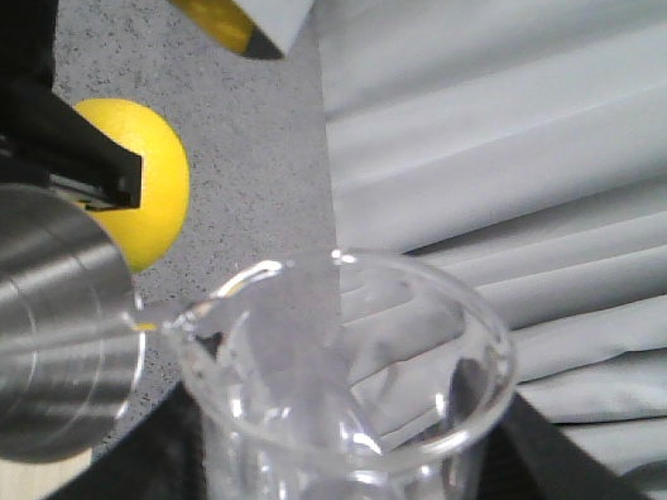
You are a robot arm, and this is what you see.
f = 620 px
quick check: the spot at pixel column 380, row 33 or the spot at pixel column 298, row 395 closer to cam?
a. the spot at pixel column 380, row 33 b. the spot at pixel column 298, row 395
b. the spot at pixel column 298, row 395
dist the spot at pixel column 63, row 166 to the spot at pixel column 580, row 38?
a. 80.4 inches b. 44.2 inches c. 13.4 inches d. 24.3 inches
d. 24.3 inches
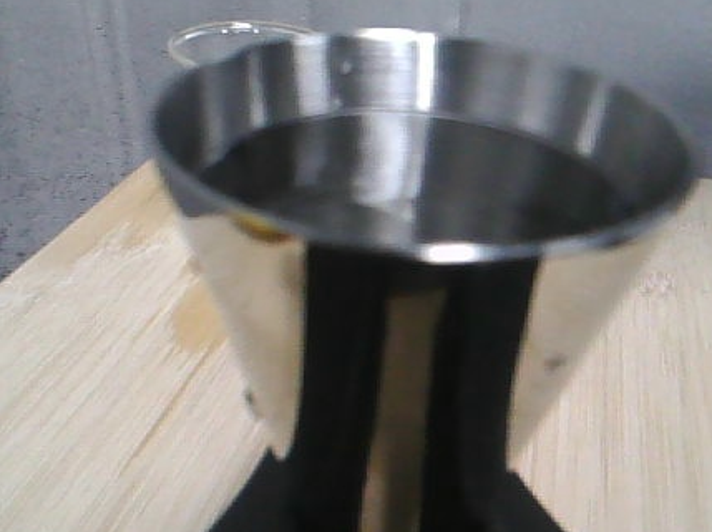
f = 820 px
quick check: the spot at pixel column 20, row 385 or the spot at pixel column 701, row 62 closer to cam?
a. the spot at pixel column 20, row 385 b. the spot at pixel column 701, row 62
a. the spot at pixel column 20, row 385
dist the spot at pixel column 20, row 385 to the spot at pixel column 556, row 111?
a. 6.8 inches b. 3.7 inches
a. 6.8 inches
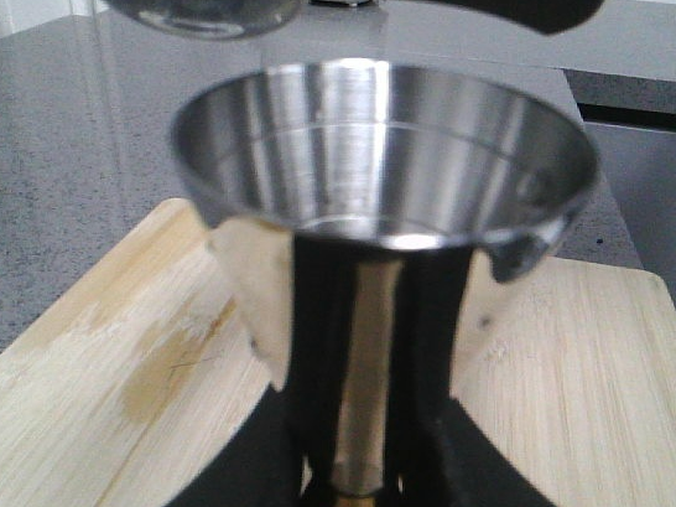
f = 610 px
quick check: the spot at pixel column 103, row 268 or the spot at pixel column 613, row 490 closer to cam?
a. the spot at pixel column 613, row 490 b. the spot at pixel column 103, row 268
a. the spot at pixel column 613, row 490
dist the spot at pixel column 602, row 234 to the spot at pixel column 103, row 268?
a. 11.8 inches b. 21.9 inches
a. 11.8 inches
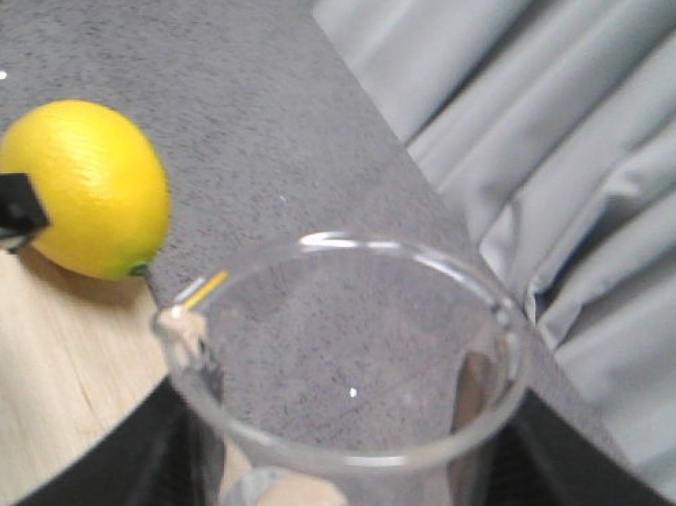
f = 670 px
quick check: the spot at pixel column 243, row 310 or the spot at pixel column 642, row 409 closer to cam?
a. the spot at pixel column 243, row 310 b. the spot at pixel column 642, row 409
a. the spot at pixel column 243, row 310
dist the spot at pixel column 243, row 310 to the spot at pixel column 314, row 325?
0.6 inches
